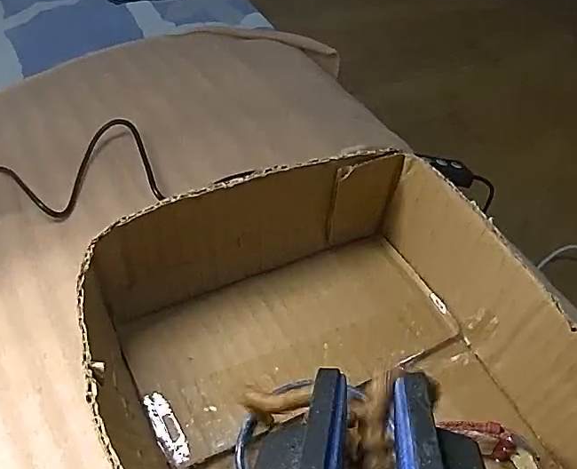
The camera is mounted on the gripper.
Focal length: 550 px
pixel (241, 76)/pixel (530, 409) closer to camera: pixel (530, 409)
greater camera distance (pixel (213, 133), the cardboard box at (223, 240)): pixel (213, 133)
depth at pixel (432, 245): 10.6 in
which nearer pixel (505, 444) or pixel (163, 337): pixel (505, 444)
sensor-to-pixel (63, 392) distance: 9.4 in
